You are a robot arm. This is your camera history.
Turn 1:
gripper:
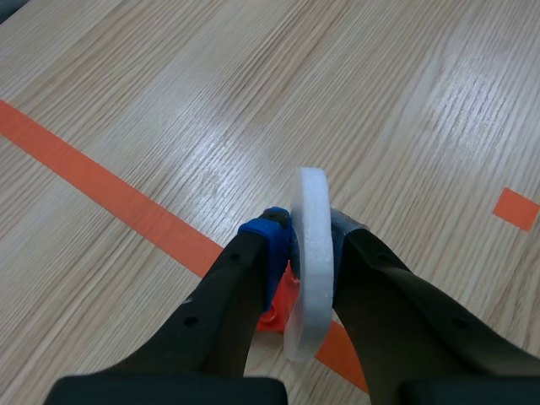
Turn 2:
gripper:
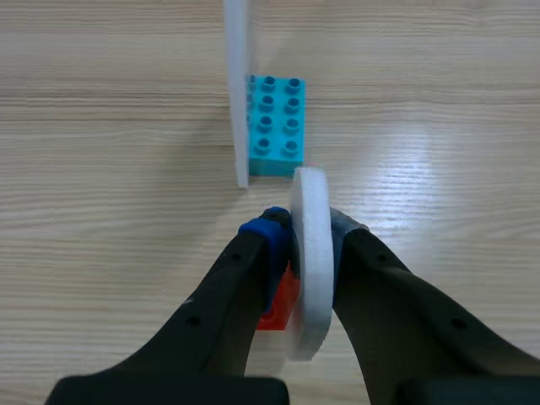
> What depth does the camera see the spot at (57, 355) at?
167 mm
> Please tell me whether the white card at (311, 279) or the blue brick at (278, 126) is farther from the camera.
the blue brick
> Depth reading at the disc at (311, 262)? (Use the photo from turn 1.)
111 mm
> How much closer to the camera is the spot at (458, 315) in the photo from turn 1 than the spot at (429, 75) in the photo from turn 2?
161 mm
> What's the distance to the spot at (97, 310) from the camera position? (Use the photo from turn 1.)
179 mm
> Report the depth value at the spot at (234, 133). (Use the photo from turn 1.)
213 mm
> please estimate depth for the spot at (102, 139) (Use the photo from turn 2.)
218 mm
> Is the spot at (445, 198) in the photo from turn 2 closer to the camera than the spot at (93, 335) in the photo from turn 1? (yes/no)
no
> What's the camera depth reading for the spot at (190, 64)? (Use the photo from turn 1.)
238 mm
